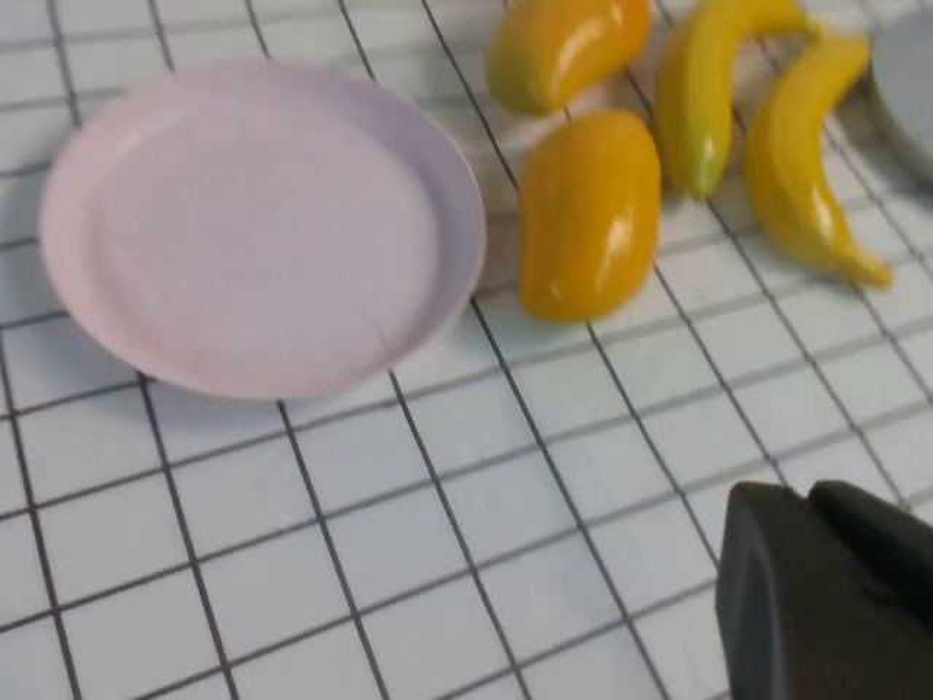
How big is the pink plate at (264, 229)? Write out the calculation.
Physical size ≈ 18.3 cm
Opposite edges: (41, 231), (484, 231)
Size in pixels = 484 - 41 = 443 px
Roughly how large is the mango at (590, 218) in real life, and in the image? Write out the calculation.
Physical size ≈ 9.5 cm
Opposite edges: (590, 114), (590, 320)
Size in pixels = 320 - 114 = 206 px
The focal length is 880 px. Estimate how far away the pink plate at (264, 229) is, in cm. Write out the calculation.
Distance from the camera = focal length · physical size / size in pixels = 880 · 18.3 / 443 = 36.4 cm
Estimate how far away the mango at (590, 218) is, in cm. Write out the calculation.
Distance from the camera = focal length · physical size / size in pixels = 880 · 9.5 / 206 = 40.6 cm
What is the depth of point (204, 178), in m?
0.396
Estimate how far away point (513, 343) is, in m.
0.387
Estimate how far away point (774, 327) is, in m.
0.414
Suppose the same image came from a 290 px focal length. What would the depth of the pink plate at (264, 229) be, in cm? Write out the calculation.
Distance from the camera = focal length · physical size / size in pixels = 290 · 18.3 / 443 = 12.0 cm
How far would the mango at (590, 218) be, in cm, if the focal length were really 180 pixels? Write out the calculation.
Distance from the camera = focal length · physical size / size in pixels = 180 · 9.5 / 206 = 8.3 cm
